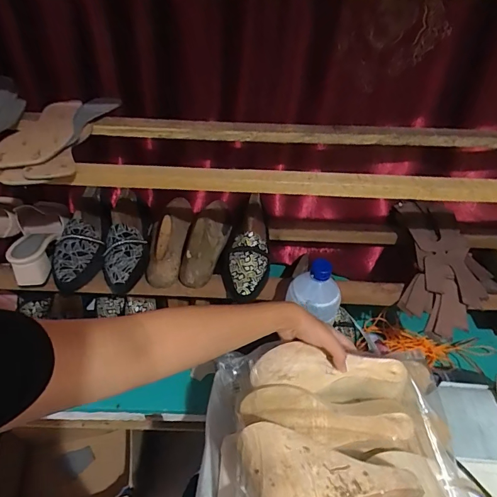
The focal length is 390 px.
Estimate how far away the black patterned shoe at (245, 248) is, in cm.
72.0
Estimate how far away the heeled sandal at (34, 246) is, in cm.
70.8
